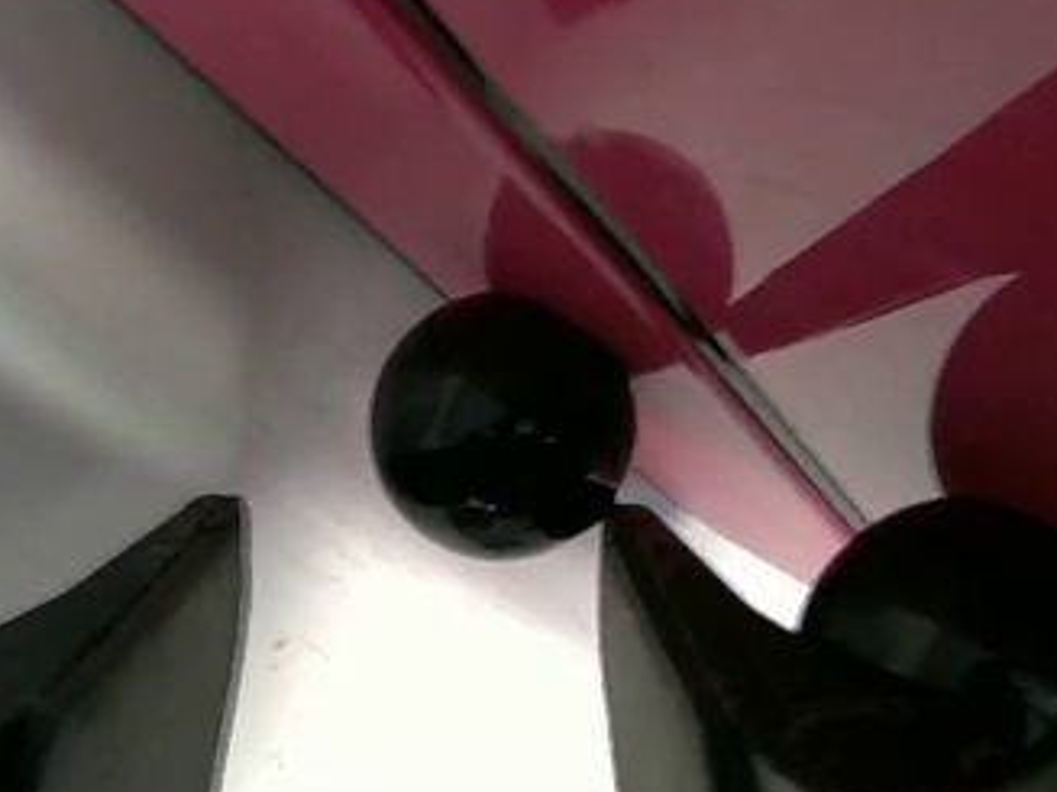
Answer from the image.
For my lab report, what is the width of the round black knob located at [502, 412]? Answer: 2.9 centimeters
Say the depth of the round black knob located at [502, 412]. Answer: 13.7 centimeters
